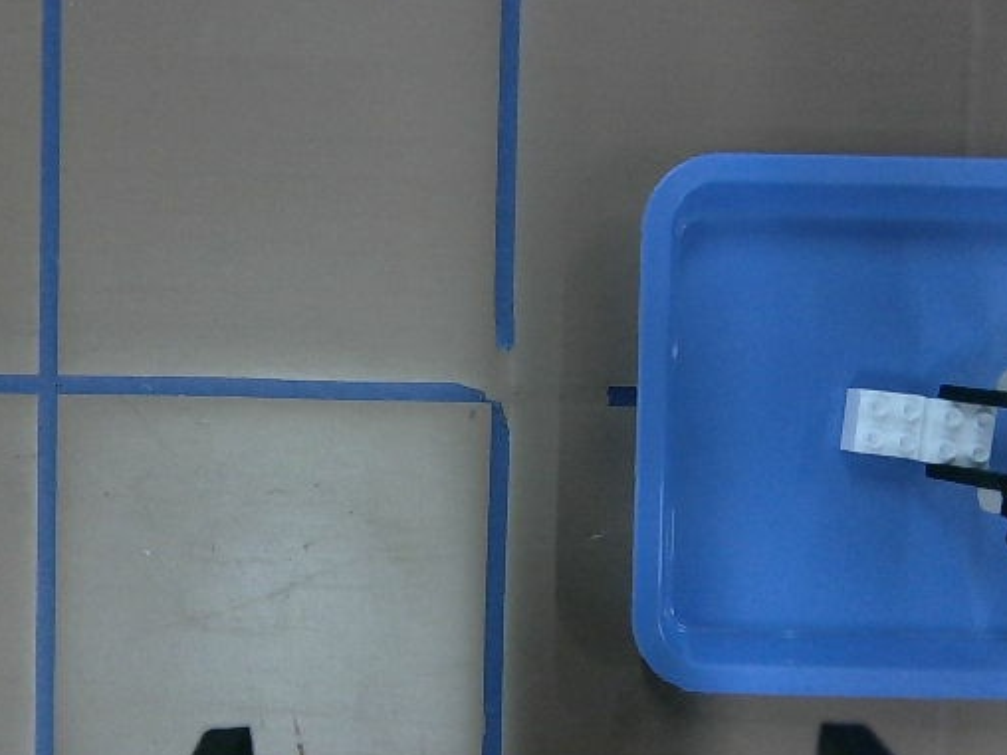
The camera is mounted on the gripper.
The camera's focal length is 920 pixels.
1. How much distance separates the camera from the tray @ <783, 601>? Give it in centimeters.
48.4 centimeters
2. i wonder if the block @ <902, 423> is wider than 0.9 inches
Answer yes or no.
yes
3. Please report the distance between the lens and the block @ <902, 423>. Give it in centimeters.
45.9 centimeters
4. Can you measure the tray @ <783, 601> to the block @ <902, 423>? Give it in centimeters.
11.0 centimeters
